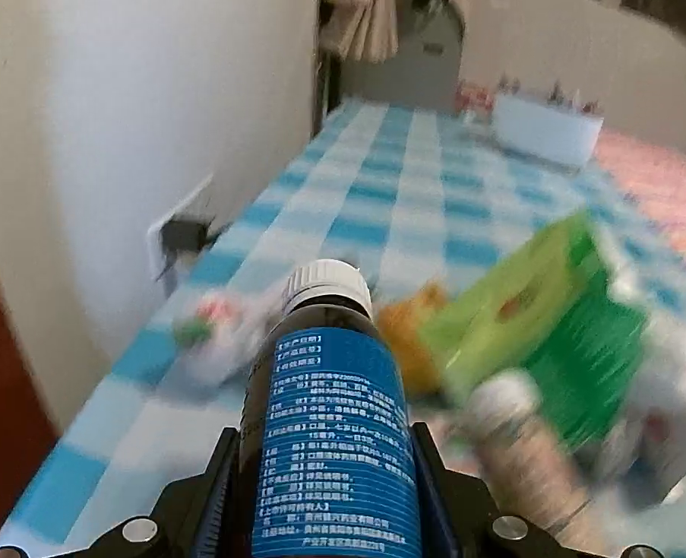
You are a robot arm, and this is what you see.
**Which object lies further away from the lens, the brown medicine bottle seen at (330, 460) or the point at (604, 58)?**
the point at (604, 58)

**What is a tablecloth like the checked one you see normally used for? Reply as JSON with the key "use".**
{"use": "covering and protecting a table's surface"}

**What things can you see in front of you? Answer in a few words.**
Bottles, green packet, checked tablecloth, white container, wall socket

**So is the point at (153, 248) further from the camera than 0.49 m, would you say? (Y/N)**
Y

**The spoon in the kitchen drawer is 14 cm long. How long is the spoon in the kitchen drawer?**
The spoon in the kitchen drawer is 14 cm long.

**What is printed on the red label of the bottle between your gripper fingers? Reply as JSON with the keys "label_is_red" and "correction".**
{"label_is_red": false, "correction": "The label is blue, with lines of white Chinese text."}

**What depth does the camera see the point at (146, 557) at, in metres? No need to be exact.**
approximately 0.06 m

